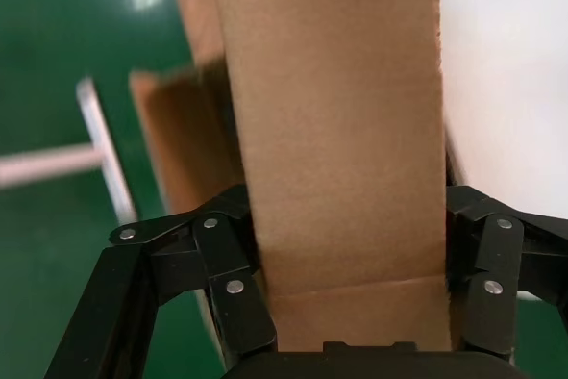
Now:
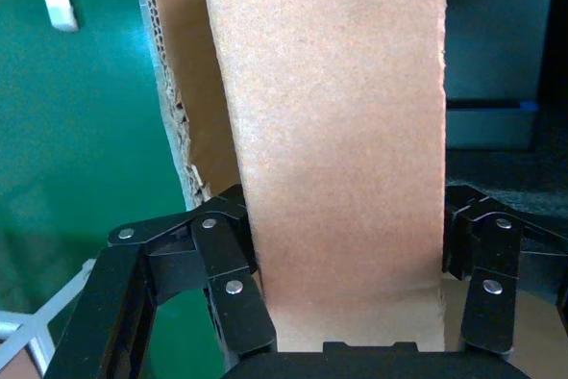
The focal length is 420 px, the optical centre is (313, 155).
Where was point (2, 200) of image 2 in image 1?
hidden
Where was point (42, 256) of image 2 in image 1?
out of view
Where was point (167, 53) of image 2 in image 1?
[176, 206]
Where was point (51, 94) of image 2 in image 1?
hidden
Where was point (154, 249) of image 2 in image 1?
on the gripper
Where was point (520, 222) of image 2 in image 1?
on the gripper
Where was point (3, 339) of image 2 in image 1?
out of view
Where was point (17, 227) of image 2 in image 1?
out of view
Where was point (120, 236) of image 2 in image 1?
on the gripper
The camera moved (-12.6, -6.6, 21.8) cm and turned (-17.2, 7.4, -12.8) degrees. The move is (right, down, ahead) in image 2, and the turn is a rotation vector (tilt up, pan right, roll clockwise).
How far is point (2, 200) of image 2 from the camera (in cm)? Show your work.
Same point in image 1: hidden, so can't triangulate
Estimated depth ≈ 138.2 cm
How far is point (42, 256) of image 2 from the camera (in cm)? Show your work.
Same point in image 1: out of view, so can't triangulate
Estimated depth ≈ 149.1 cm
